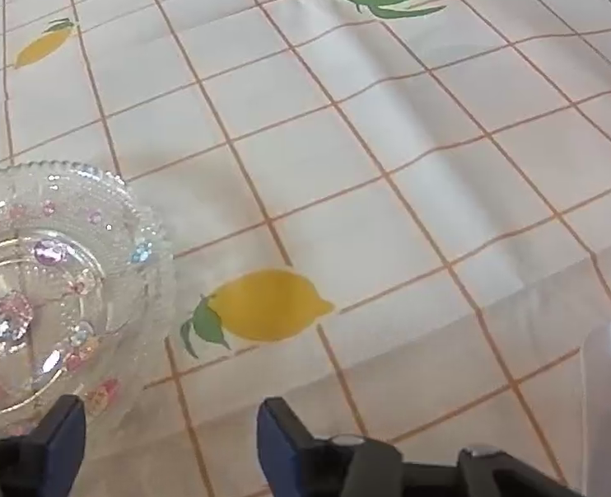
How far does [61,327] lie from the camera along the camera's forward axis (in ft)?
0.704

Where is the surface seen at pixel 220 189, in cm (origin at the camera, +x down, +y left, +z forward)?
(-2.4, 3.4, 24.7)

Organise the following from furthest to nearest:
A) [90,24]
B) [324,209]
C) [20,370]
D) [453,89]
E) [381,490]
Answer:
[90,24] → [453,89] → [324,209] → [20,370] → [381,490]

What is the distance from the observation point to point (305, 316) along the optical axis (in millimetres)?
208

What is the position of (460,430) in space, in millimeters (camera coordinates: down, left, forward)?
(54, -49, 179)

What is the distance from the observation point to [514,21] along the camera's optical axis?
295mm

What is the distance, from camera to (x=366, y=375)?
193 mm

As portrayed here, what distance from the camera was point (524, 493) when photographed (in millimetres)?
81

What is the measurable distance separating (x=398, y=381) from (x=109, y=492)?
0.097m

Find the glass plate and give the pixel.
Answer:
(6,306)

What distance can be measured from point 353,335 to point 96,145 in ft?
0.502

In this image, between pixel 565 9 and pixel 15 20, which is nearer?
pixel 565 9

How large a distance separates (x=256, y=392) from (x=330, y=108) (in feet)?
0.436

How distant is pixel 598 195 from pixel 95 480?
0.209m

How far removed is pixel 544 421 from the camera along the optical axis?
0.177 m

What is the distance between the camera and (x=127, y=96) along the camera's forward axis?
0.291 metres

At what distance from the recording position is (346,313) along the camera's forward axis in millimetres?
207

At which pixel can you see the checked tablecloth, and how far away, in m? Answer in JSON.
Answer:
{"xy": [347, 105], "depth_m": 0.267}

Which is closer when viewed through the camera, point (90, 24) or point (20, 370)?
point (20, 370)
